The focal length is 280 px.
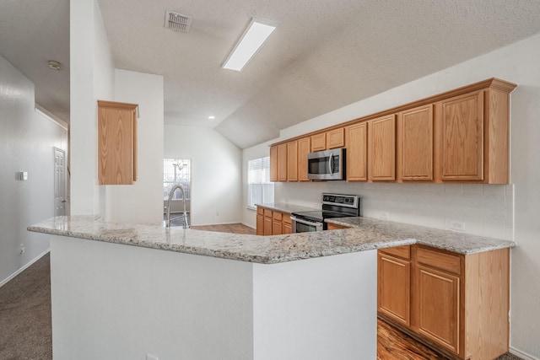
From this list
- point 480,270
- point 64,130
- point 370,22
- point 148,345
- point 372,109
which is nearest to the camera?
point 148,345

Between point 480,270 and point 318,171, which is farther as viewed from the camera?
point 318,171

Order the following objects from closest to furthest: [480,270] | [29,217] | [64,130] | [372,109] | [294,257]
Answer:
[294,257], [480,270], [372,109], [29,217], [64,130]

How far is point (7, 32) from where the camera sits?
298 centimetres

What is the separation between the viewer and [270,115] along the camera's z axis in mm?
5672

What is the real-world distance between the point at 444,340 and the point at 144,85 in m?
4.60

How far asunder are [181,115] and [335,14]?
5112 mm

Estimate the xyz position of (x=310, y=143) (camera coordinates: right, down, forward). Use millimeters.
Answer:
(653, -579, 4473)

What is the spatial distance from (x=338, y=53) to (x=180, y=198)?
9981 mm

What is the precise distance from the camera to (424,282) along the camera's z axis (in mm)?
2305

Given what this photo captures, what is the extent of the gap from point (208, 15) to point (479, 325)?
11.4 feet

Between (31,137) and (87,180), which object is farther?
(31,137)

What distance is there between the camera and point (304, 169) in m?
4.68

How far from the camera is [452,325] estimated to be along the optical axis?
2.08 meters

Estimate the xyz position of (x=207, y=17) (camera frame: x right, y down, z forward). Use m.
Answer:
(-0.61, -1.59, 2.73)

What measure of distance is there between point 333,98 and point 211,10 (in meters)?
2.09

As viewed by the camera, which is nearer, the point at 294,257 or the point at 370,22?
the point at 294,257

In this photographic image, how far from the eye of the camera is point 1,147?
346 centimetres

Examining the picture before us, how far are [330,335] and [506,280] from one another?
177 cm

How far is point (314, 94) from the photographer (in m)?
4.19

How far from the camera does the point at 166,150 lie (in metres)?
7.77

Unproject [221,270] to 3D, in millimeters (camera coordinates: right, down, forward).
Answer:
(-223, 414, 1286)

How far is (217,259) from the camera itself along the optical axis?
1299mm
